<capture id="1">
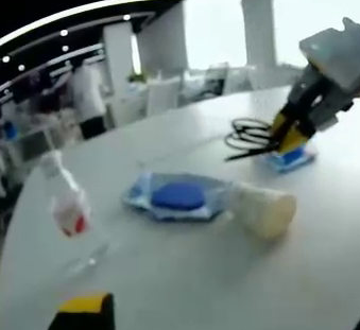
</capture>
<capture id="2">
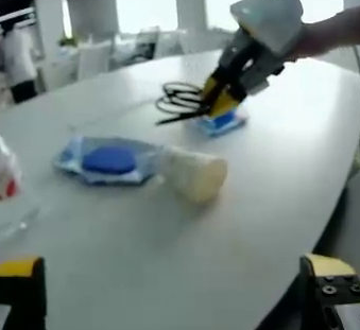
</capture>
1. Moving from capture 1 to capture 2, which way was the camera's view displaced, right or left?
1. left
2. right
2
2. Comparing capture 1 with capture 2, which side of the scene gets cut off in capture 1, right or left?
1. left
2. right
2
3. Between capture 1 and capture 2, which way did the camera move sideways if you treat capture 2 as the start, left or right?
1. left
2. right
1
